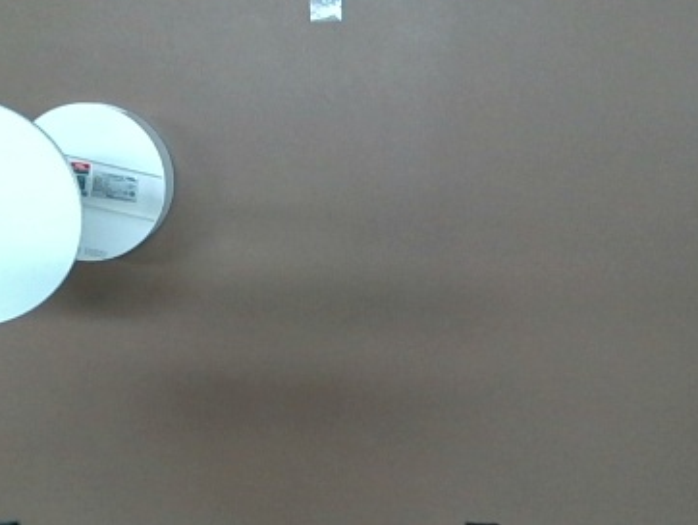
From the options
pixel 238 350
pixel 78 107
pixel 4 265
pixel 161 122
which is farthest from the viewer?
pixel 238 350

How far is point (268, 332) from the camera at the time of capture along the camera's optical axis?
60.3 cm

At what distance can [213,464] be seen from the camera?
2.038 ft

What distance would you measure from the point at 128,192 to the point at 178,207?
0.045 metres

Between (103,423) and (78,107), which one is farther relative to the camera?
(103,423)

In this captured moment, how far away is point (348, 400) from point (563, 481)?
19.6cm

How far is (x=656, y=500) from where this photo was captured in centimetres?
65.1

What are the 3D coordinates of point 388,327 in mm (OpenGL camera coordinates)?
(31, -52, -608)

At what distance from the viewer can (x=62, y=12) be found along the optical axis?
1.795 ft

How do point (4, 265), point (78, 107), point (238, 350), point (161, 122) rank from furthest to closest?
point (238, 350) > point (161, 122) > point (78, 107) > point (4, 265)

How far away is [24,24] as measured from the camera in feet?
1.793

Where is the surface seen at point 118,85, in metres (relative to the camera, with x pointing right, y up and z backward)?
(-0.177, 0.135, -0.560)

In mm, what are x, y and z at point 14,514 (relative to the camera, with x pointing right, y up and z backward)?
(-287, -216, -619)

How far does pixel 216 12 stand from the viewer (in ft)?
1.821

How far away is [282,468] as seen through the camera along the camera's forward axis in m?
0.625

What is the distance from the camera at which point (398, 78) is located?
573 mm

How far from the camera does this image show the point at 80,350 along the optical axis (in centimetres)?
59.6

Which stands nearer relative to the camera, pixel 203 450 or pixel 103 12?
pixel 103 12

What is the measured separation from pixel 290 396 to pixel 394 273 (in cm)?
13.3

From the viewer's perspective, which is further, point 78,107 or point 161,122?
point 161,122

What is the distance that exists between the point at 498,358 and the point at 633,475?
0.157 meters

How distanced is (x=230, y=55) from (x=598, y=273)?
336 millimetres

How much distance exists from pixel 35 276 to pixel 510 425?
411mm
